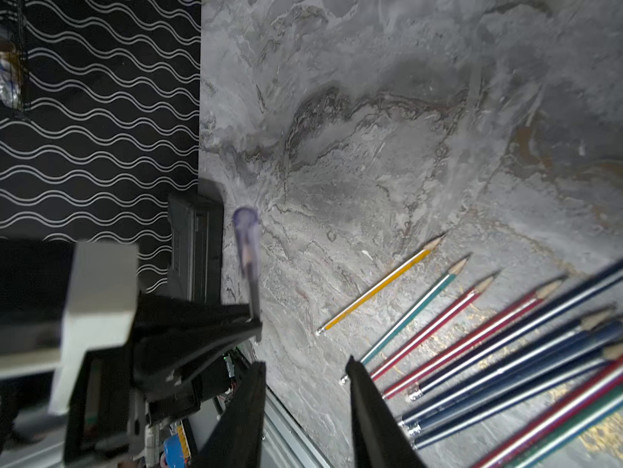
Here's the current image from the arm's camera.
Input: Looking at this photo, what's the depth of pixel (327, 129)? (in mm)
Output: 291 millimeters
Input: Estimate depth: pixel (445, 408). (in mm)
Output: 205 millimeters
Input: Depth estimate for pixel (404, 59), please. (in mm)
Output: 220 millimeters
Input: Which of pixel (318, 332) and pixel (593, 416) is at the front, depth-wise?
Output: Pixel (593, 416)
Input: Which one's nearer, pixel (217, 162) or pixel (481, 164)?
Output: Pixel (481, 164)
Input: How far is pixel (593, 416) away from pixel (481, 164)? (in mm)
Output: 147 millimeters
